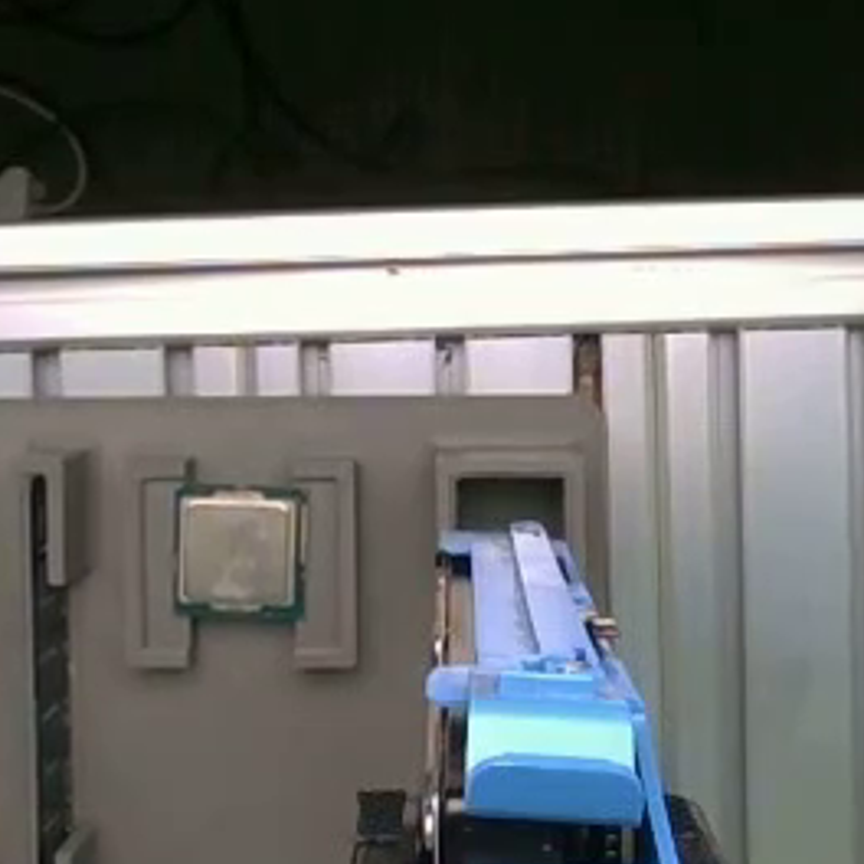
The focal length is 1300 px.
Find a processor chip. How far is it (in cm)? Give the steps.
Position in the image: (240, 531)
Edges: (236, 618), (242, 490)
Size in the image = √((242 − 236)² + (618 − 490)²) = 128 px
Physical size ≈ 3.6 cm
Depth = focal length × physical size ÷ size in the image = 1300 × 3.6 ÷ 128 = 36.6 cm
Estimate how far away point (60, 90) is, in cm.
122.0
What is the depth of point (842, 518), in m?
0.380
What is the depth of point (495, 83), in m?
1.214
